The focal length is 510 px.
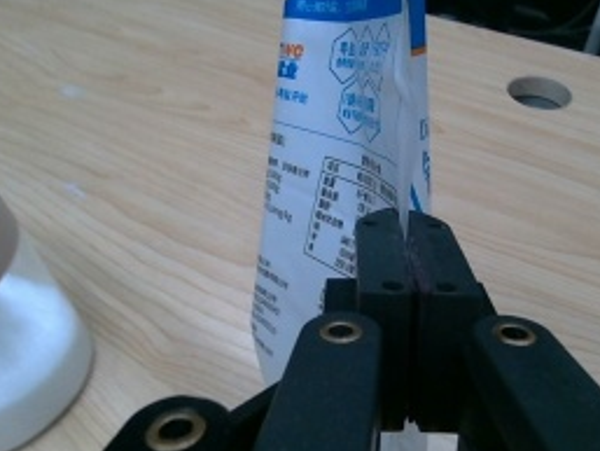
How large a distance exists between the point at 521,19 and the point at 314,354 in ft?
5.78

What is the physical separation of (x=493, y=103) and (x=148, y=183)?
252 millimetres

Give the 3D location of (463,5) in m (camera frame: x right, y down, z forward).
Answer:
(0.502, -0.674, 1.518)

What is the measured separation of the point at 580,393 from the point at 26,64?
0.51 metres

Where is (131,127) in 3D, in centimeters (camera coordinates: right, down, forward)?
(-11.9, -7.0, 38.1)

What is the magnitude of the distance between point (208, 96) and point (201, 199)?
0.12 m

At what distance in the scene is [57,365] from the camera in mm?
216

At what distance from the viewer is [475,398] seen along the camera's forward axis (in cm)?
7.2

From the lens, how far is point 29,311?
0.20 meters

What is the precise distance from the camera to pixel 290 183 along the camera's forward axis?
0.14m

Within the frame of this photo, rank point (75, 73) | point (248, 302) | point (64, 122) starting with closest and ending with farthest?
point (248, 302) → point (64, 122) → point (75, 73)

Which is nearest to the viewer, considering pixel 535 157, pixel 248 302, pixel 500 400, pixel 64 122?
pixel 500 400

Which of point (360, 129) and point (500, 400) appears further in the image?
point (360, 129)

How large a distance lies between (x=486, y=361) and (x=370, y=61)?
0.08 metres

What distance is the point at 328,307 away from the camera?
0.09 m

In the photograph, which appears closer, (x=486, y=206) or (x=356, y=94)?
(x=356, y=94)

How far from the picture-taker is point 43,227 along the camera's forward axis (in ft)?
1.02

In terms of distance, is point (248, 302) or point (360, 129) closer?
point (360, 129)

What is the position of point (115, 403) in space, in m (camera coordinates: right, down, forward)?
(-0.079, 0.077, 0.228)

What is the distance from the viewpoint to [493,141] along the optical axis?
0.34 metres

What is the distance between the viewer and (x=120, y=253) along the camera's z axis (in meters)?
0.29

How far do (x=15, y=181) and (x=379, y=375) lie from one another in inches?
13.51

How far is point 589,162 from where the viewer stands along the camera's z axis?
315mm
